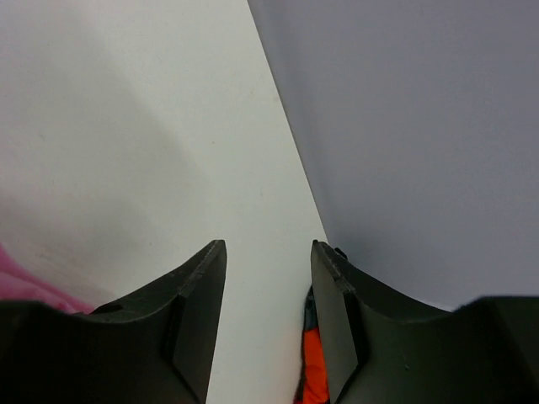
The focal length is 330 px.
Work out how far the gripper fingertips are from the pink cloth near (19,285). Use centimetres. A rough figure will do. Around 12cm, I'd say.
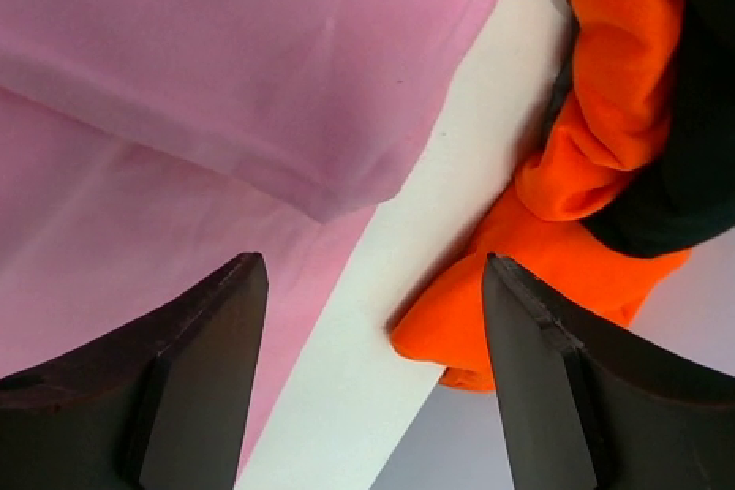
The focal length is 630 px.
Work out how far the gripper fingertips are from the pink cloth near (152,15). Use centimetres. A rough figure will do. Around 7cm, I'd say.
